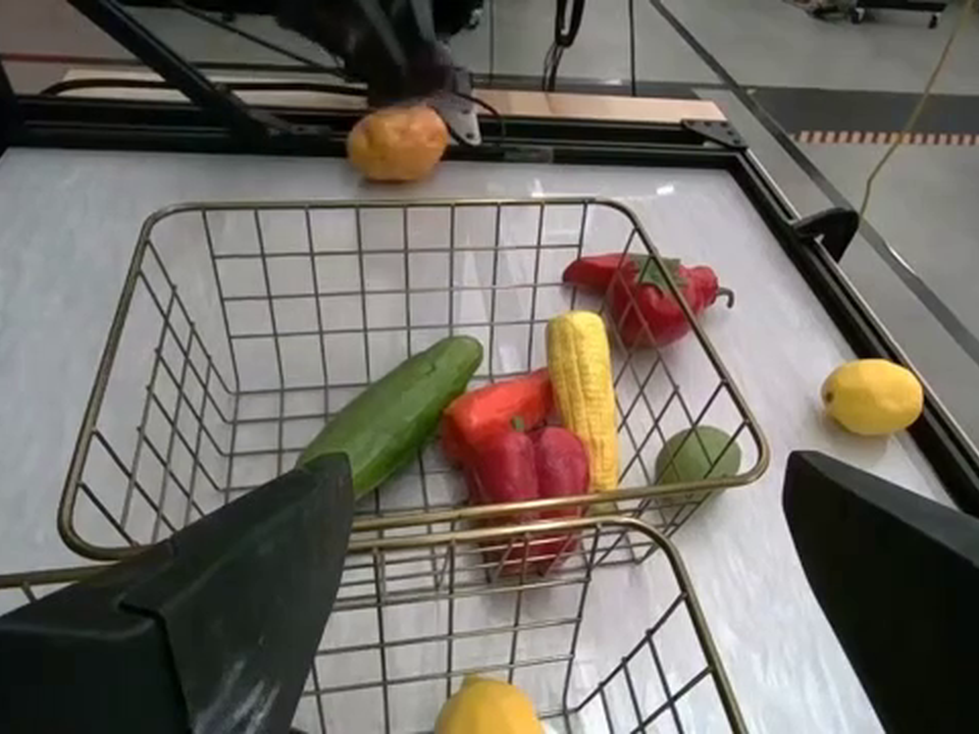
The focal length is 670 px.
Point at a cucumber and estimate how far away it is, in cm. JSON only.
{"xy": [380, 429], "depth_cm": 36.6}
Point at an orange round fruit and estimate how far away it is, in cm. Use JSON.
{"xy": [398, 139], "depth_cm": 58.0}
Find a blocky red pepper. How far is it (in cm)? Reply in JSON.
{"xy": [619, 276], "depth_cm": 45.7}
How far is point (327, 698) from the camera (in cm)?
31.1
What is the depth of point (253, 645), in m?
0.07
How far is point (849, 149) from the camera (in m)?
2.88
